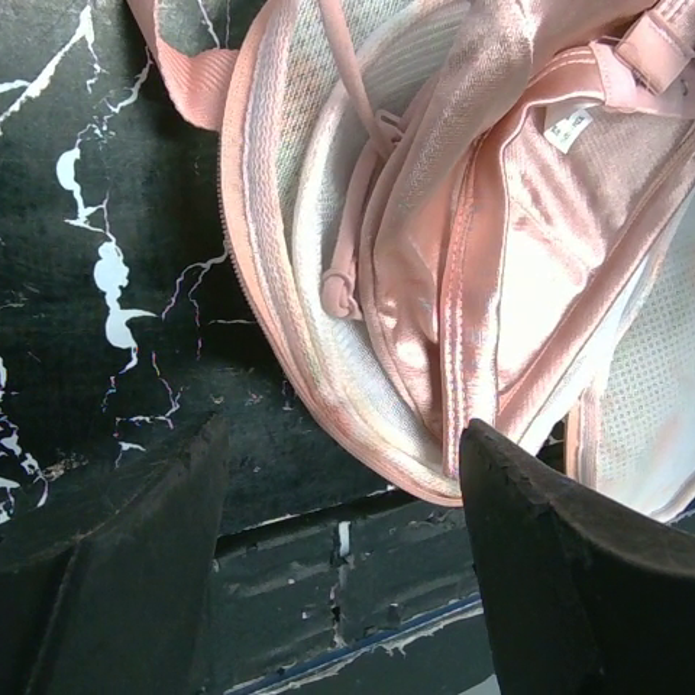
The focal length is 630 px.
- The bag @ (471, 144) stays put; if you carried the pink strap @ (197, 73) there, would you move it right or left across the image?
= right
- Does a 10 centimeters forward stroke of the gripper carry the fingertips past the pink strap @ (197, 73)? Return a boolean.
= True
